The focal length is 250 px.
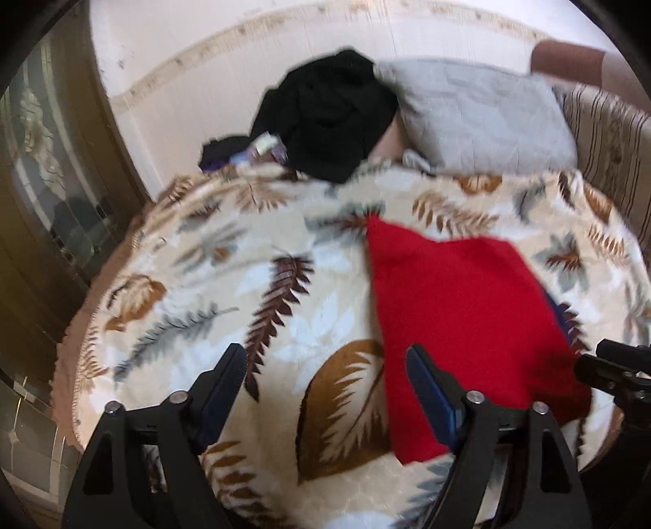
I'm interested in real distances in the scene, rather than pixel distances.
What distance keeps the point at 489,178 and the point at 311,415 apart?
56.6 cm

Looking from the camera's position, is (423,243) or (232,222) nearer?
(423,243)

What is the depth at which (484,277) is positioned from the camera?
8.44 inches

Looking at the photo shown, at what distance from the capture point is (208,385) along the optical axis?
80 millimetres

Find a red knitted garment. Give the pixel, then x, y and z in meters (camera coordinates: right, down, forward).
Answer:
[460, 309], at (0.116, 0.025, 0.191)

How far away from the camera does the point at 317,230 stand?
40.8 centimetres

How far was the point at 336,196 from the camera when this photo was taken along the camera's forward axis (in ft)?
1.590

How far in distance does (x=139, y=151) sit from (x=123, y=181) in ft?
0.577

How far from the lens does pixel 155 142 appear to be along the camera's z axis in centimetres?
85.8

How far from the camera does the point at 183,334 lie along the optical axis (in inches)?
11.29

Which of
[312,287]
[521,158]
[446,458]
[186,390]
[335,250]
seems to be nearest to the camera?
[446,458]

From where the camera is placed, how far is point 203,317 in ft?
1.014

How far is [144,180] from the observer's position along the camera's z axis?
36.55 inches

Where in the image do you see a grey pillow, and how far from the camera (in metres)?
(480,114), 0.407 metres

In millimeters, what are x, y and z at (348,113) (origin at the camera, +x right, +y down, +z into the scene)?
(61, -418, 523)

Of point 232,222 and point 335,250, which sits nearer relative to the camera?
point 335,250

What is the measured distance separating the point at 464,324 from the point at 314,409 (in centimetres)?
15.1

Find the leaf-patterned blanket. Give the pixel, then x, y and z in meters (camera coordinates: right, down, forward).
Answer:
(244, 261), at (-0.124, -0.030, 0.374)

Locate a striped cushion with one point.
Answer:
(610, 134)

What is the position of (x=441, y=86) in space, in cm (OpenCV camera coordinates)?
(27.8, -46.3, 41.3)

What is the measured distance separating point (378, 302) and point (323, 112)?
540 mm
